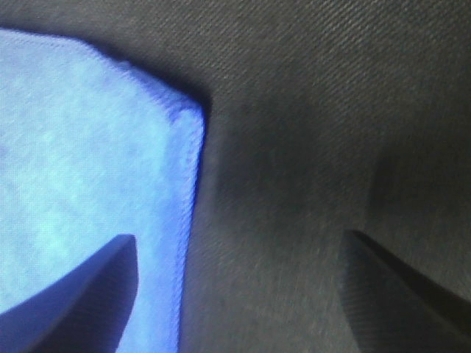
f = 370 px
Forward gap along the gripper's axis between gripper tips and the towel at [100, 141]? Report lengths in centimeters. 5.5 centimeters along the approach axis.
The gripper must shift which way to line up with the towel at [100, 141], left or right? Pretty sure it's left.
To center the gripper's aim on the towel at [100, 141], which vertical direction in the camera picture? It's up.
